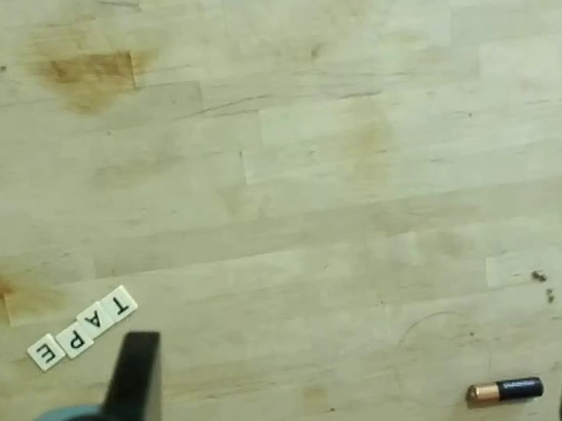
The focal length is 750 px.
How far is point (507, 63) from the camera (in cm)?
49.3
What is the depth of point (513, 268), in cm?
51.8
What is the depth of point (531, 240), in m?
0.516
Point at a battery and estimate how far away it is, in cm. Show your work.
Location: (504, 391)
Endpoints: (466, 396), (542, 386)
Span in the image = √((542 - 466)² + (396 - 386)²) = 77 px
Physical span ≈ 5.3 cm
Depth = focal length × physical span / span in the image = 750 × 5.3 / 77 = 51.6 cm
